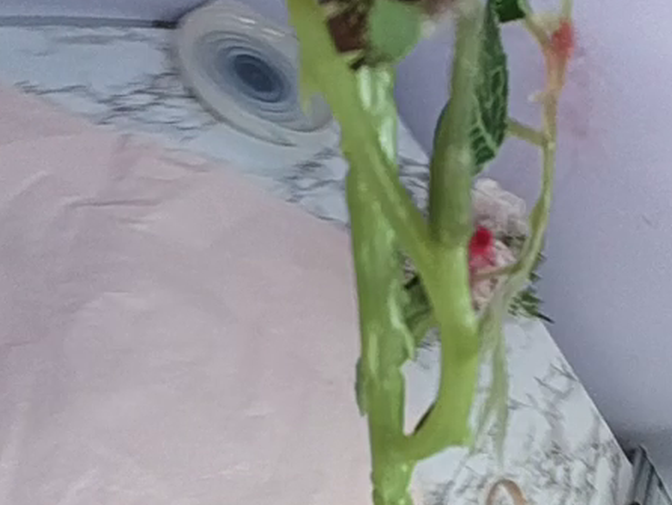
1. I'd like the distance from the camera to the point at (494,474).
Around 39.2cm.
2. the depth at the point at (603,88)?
Close to 54.9cm.
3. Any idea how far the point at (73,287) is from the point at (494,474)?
Looks like 35.6cm.
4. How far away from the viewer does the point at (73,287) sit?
Roughly 27.0cm.
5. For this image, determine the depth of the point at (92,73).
About 37.1cm from the camera.
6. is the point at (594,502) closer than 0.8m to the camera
Yes.
